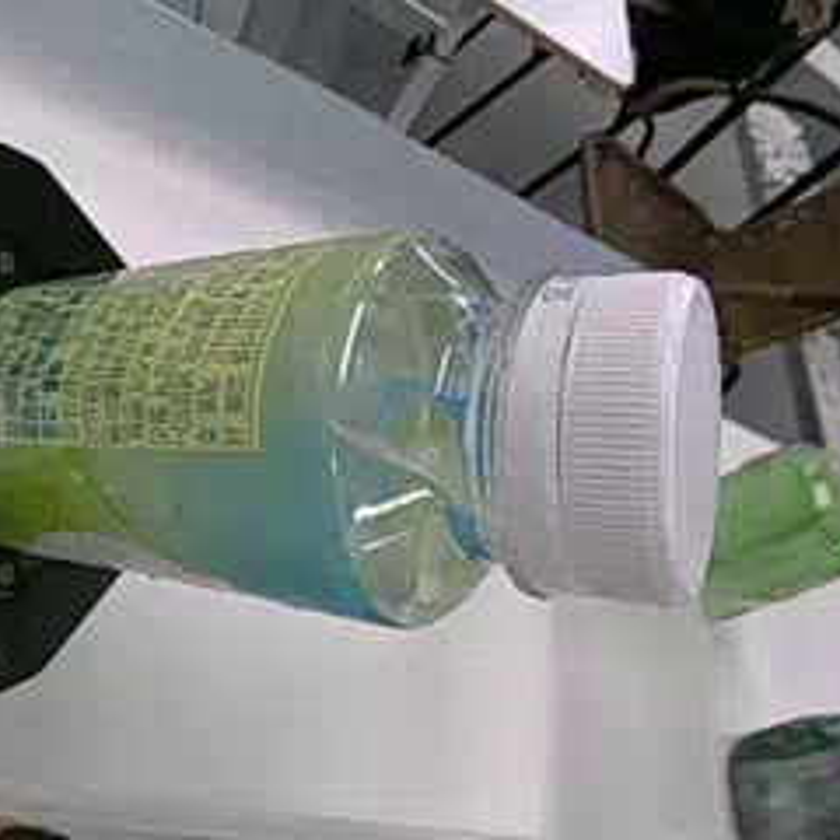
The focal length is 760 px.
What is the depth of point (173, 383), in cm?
9.7
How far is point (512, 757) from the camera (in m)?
0.326
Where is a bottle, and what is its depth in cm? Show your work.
Pixel: (806, 502)
Edge pixels: (790, 448), (834, 580)
Size in the image = sqrt((834 - 790)^2 + (580 - 448)^2) = 139 px
Real size ≈ 6.0 cm
Distance from the camera = focal length * real size / size in the image = 760 * 6.0 / 139 = 32.8 cm
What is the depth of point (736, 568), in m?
0.336
